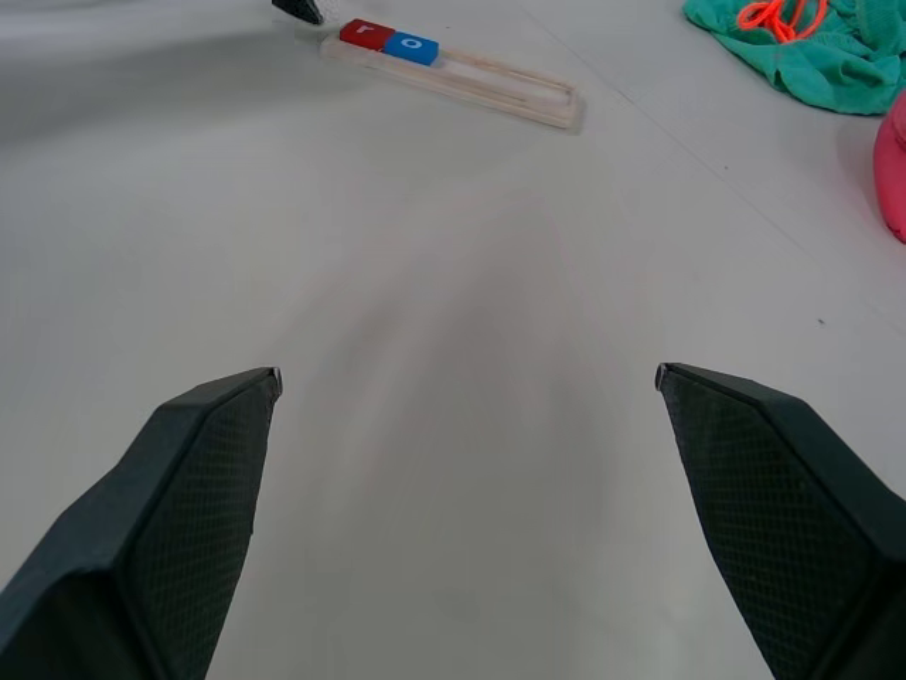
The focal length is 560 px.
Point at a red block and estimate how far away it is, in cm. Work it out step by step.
Position in the image: (365, 34)
Edge pixels: (344, 28), (388, 41)
Apparent size = sqrt((388 - 344)**2 + (41 - 28)**2) = 46 px
Physical size ~ 3.2 cm
Distance = focal length * physical size / apparent size = 560 * 3.2 / 46 = 39.0 cm
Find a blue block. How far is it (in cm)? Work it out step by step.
Position in the image: (414, 48)
Edge pixels: (389, 40), (438, 55)
Apparent size = sqrt((438 - 389)**2 + (55 - 40)**2) = 51 px
Physical size ~ 3.5 cm
Distance = focal length * physical size / apparent size = 560 * 3.5 / 51 = 38.4 cm
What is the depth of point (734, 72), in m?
0.474
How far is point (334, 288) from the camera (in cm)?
22.7
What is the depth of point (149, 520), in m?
0.058
